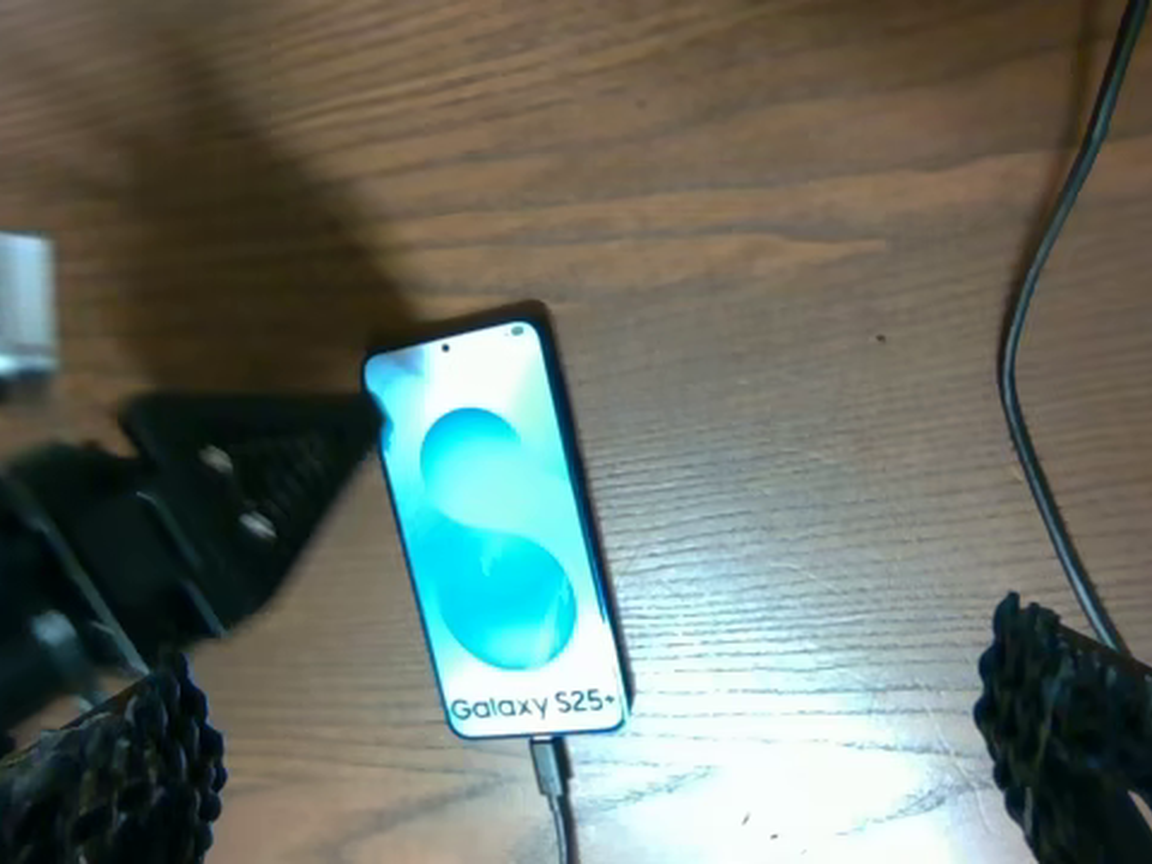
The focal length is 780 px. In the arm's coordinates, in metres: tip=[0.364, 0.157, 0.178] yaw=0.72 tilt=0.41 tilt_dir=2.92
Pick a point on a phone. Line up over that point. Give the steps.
Phone: at (478, 447)
Spot straight below the gripper: (706, 477)
Error right in the image ~ -0.081 m
Error up in the image ~ 0.009 m
Image right, in the arm's axes = (cos(yaw), sin(yaw)) = (cos(0.72), sin(0.72)) = (0.752, 0.659)
Image up, in the arm's axes = (-sin(yaw), cos(yaw)) = (-0.659, 0.752)
Move = error right * image right + error up * image up = -0.081 * (0.752, 0.659) + 0.009 * (-0.659, 0.752) = (-0.067, -0.047) m
New position = tip + move = (0.364, 0.157) + (-0.067, -0.047) = (0.297, 0.110) m
Distance to move = sqrt((-0.067)**2 + (-0.047)**2) = 0.082 m
Lined up already (within 0.02 m)? 0.082 >= 0.02, so no
